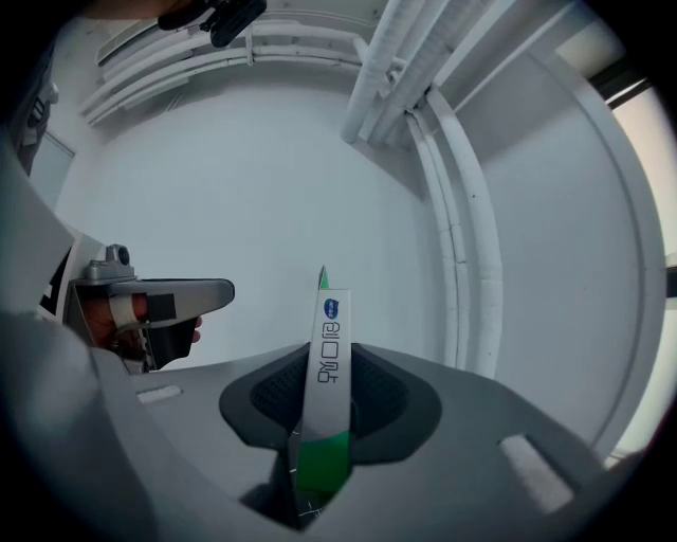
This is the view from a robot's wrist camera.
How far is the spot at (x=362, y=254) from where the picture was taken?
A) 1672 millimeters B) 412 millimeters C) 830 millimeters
C) 830 millimeters
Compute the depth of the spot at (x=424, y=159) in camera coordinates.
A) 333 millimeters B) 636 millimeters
B) 636 millimeters
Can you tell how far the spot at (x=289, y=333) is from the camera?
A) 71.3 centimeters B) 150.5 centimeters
A) 71.3 centimeters
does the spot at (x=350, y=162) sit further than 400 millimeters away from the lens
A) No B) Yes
B) Yes
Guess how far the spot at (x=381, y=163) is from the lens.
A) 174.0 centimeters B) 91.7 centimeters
B) 91.7 centimeters
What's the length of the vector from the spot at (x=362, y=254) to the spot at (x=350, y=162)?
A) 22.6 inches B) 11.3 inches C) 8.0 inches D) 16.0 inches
A) 22.6 inches
